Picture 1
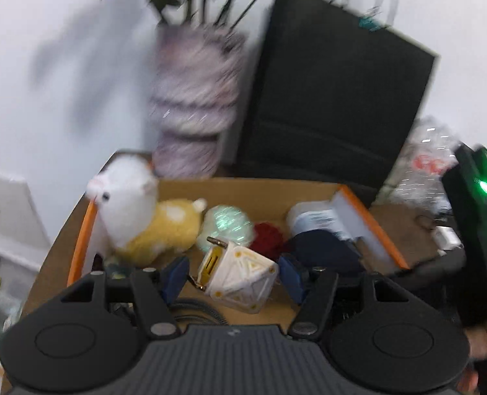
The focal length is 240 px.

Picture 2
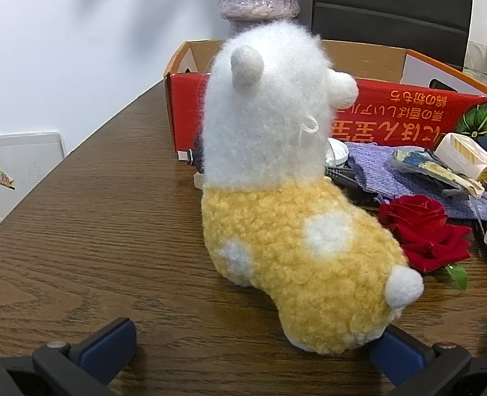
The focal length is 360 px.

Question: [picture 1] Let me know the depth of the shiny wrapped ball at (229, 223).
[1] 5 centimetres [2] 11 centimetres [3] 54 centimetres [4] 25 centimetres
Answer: [4] 25 centimetres

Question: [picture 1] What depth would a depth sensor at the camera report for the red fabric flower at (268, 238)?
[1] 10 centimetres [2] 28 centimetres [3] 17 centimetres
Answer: [2] 28 centimetres

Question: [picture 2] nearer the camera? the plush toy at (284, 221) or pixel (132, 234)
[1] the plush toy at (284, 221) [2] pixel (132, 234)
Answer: [1] the plush toy at (284, 221)

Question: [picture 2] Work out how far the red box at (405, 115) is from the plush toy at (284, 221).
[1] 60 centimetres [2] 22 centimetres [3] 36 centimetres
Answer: [2] 22 centimetres

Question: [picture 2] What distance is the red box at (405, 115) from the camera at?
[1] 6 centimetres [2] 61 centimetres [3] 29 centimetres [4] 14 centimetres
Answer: [3] 29 centimetres

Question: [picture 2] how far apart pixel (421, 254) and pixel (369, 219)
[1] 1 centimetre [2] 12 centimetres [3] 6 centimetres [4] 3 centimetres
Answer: [3] 6 centimetres

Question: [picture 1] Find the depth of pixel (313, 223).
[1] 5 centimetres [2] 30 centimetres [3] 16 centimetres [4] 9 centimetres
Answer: [2] 30 centimetres

